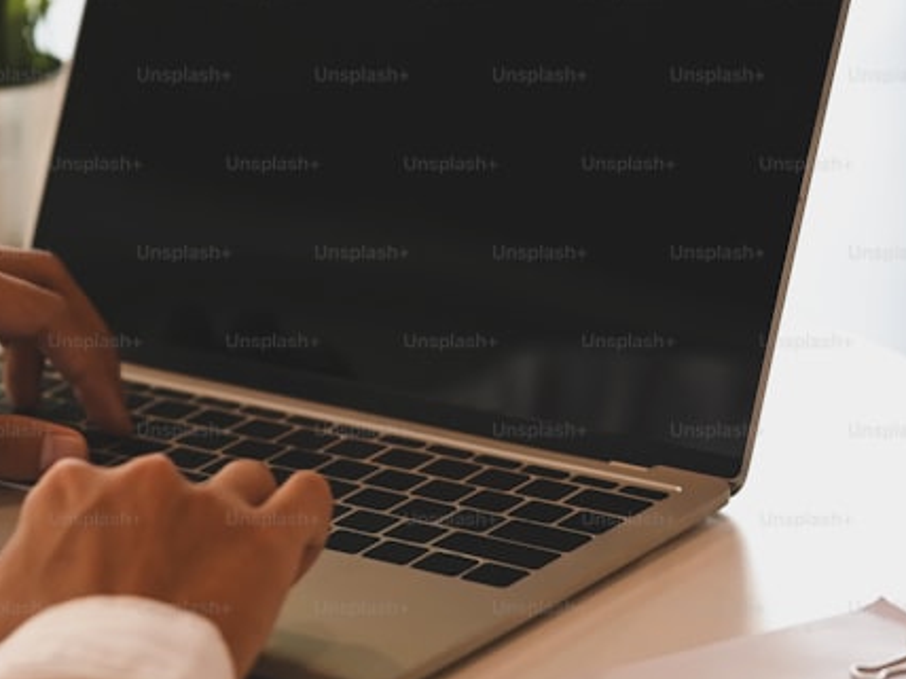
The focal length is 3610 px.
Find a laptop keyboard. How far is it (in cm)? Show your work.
Position in the image: (377, 483)
Edges: (43, 402), (648, 508)
Span in the image = √((648 - 43)² + (508 - 402)²) = 614 px
Physical span ≈ 20.2 cm
Depth = focal length × physical span / span in the image = 3610 × 20.2 / 614 = 118.8 cm
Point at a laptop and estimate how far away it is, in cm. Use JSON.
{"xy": [409, 212], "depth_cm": 127.4}
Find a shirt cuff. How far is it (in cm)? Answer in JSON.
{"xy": [132, 658], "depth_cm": 99.2}
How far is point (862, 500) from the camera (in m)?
1.186
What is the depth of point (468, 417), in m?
1.239
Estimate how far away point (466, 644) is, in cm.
107.6
